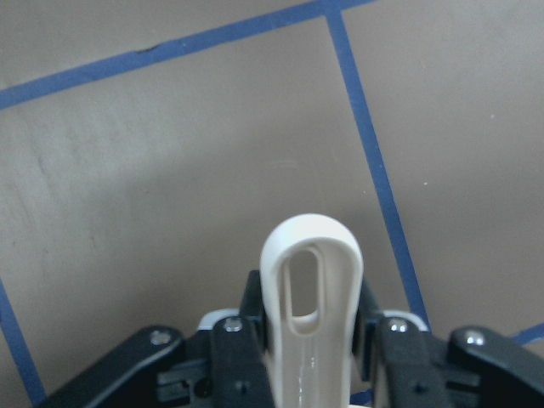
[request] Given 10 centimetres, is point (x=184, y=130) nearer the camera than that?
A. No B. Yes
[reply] A
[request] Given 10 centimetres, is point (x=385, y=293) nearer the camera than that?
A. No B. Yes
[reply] A
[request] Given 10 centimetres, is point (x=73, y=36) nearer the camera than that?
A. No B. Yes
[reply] A
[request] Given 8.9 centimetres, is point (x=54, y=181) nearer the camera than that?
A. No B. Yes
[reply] A
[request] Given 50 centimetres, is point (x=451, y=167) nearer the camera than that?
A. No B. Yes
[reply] B
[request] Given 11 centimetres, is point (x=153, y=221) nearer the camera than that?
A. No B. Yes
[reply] A
